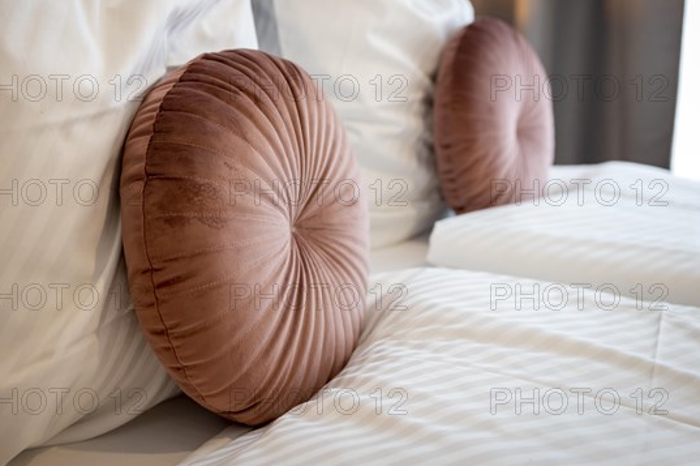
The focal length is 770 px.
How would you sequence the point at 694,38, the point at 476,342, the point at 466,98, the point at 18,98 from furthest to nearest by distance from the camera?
the point at 694,38
the point at 466,98
the point at 476,342
the point at 18,98

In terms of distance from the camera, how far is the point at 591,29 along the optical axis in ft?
6.85

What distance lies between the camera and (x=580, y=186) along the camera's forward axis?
1422 mm

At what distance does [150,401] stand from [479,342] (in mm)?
334

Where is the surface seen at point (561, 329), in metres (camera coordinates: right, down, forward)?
(0.22, 0.10, 0.78)

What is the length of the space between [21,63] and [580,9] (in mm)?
1769

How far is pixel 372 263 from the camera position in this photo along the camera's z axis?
124cm

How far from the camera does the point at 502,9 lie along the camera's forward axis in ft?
6.90

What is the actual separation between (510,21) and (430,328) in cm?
153

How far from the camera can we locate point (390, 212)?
1.31 meters

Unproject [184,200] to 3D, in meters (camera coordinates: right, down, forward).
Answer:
(-0.14, -0.03, 0.65)

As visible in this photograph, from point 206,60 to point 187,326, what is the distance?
0.27 m

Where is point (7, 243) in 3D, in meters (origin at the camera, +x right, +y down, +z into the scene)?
(-0.28, 0.01, 0.63)

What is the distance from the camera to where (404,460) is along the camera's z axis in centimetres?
57

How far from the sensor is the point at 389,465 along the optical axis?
0.56 meters

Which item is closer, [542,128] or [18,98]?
[18,98]

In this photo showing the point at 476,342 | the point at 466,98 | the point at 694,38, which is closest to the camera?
the point at 476,342

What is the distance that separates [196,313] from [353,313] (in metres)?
0.22

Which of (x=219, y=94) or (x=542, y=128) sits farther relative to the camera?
(x=542, y=128)

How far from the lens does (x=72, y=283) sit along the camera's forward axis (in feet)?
2.21

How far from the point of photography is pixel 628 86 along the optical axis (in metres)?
2.05

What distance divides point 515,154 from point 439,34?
0.25m
